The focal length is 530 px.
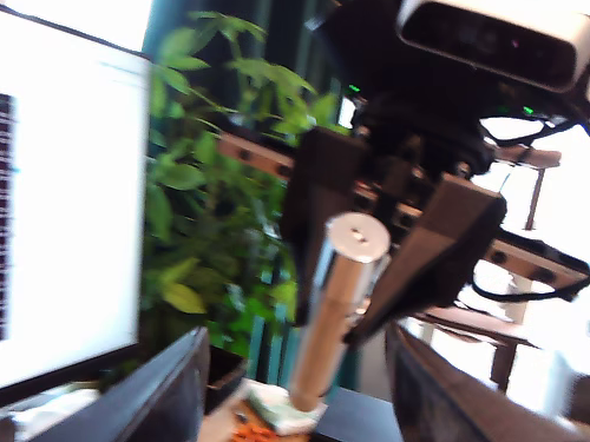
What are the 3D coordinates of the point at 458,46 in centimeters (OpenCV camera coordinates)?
(7.0, -7.5, 23.2)

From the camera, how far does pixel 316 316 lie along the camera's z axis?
156 millimetres

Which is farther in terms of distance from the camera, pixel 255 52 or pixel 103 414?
pixel 255 52

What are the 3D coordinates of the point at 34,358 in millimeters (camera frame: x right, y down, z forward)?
(-228, 121, 463)

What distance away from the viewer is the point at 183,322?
2.117 feet

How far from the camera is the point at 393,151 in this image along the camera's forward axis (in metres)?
0.246

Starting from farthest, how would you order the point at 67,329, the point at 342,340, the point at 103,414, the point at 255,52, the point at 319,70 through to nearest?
the point at 319,70 → the point at 255,52 → the point at 67,329 → the point at 342,340 → the point at 103,414

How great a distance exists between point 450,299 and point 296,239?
0.229 feet

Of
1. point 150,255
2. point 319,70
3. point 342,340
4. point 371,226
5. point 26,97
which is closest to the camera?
point 371,226

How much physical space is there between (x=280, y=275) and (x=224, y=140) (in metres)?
0.564

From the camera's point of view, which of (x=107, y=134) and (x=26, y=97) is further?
(x=107, y=134)

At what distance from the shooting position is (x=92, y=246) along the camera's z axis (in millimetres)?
505

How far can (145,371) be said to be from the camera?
0.105m

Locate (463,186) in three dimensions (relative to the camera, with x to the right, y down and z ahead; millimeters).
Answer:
(65, -13, 209)

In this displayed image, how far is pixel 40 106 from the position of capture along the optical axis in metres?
0.438

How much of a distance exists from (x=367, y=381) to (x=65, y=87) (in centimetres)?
239.1

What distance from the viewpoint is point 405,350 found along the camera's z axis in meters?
0.114

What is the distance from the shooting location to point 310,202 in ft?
0.725

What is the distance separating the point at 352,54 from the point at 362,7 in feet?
0.078

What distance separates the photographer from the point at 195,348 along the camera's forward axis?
11.5 cm

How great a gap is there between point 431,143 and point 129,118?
36.8 cm

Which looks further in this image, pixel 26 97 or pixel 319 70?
pixel 319 70

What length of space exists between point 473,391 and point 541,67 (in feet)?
0.565
